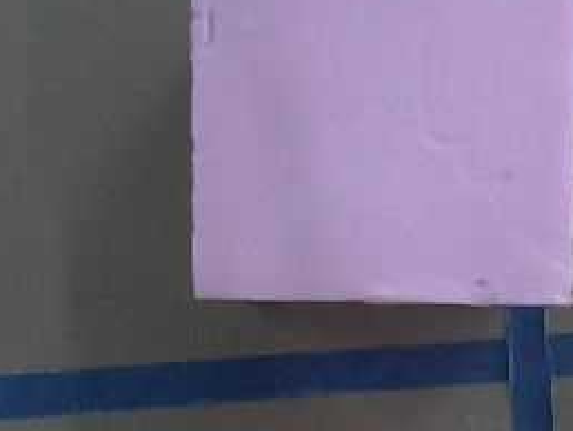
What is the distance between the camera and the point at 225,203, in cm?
The camera is 16.9cm from the point at 225,203.

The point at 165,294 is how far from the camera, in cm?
Roughly 22.7cm.

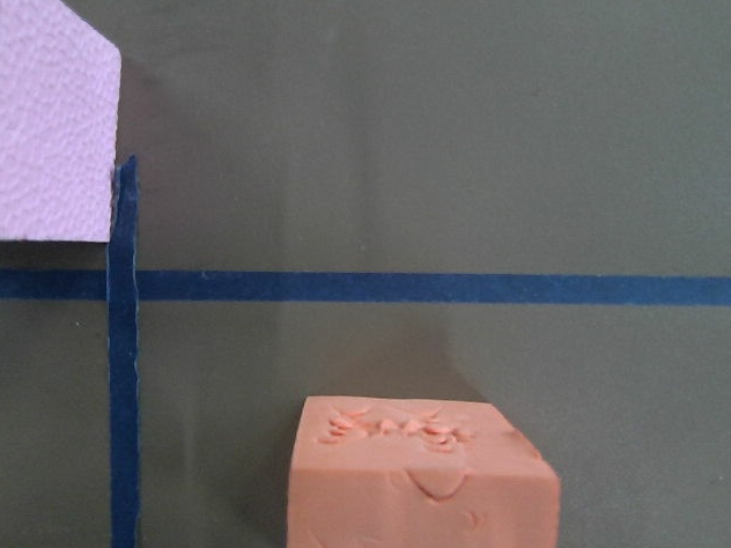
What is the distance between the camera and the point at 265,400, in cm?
The camera is 17.7cm from the point at 265,400.

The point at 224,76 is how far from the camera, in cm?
Roughly 17.1cm.

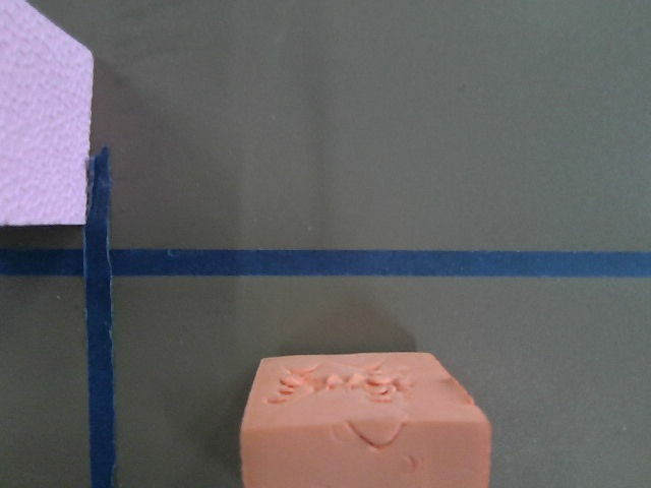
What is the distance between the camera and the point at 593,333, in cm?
The camera is 18.5cm from the point at 593,333.

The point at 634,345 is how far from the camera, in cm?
Roughly 18.6cm.

